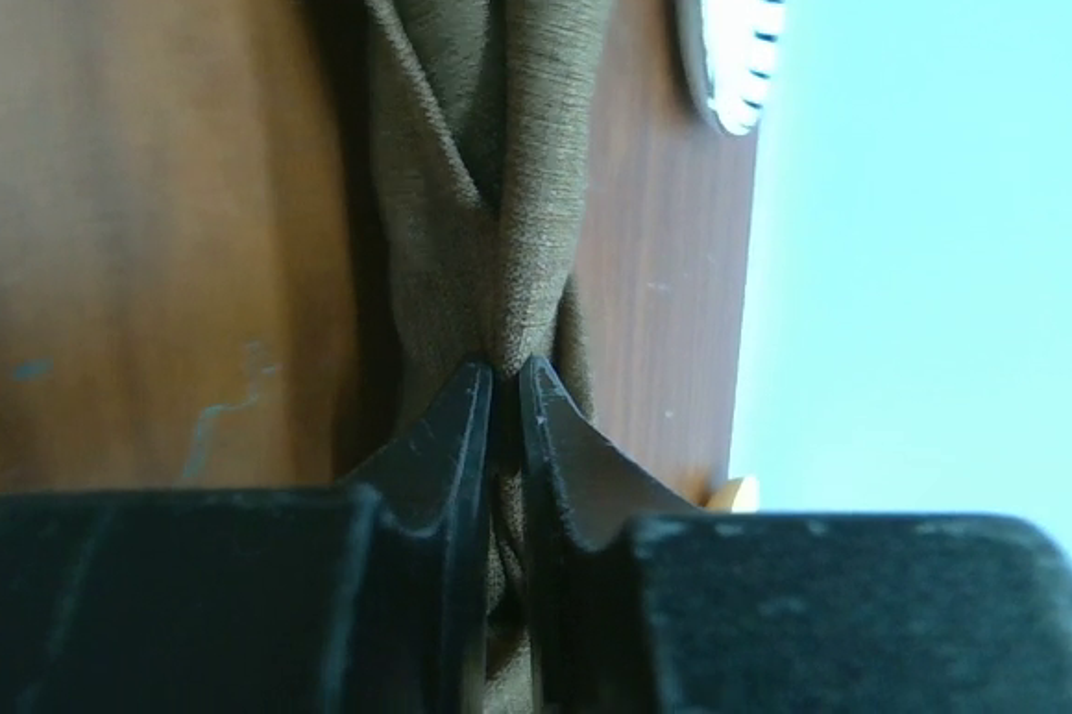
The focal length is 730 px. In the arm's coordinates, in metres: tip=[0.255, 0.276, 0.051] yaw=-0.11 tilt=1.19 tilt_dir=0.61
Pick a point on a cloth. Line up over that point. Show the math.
Cloth: at (479, 67)
Going straight down, the gripper lands at: (346, 340)
Offset right in the image ~ 0.002 m
Offset up in the image ~ 0.061 m
Image right, in the arm's axes = (cos(yaw), sin(yaw)) = (cos(-0.11), sin(-0.11)) = (0.994, -0.110)
Image up, in the arm's axes = (-sin(yaw), cos(yaw)) = (0.110, 0.994)
Move = offset right * image right + offset up * image up = 0.002 * (0.994, -0.110) + 0.061 * (0.110, 0.994) = (0.009, 0.060) m
Target = tip + move = (0.255, 0.276) + (0.009, 0.060) = (0.264, 0.336) m
Length of the move = sqrt(0.009**2 + 0.060**2) = 0.061 m
Lined up to begin with (within 0.02 m)? 0.061 >= 0.02, so no
